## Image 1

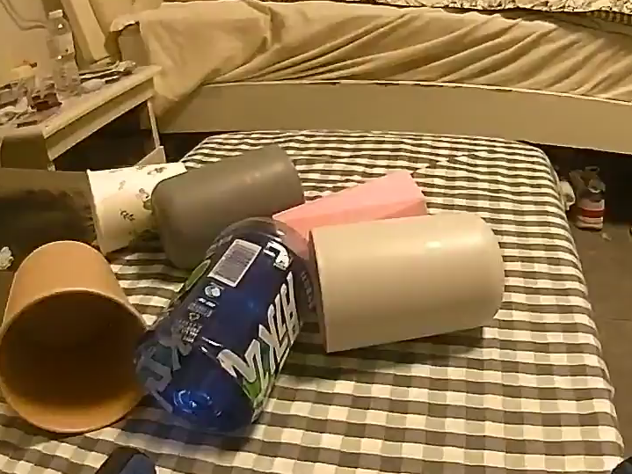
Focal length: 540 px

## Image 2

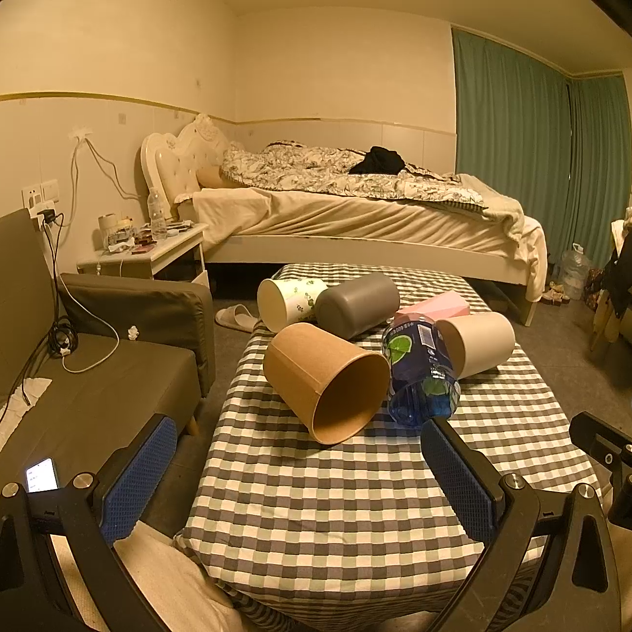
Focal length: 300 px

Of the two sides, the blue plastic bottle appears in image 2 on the right.
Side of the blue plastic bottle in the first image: left.
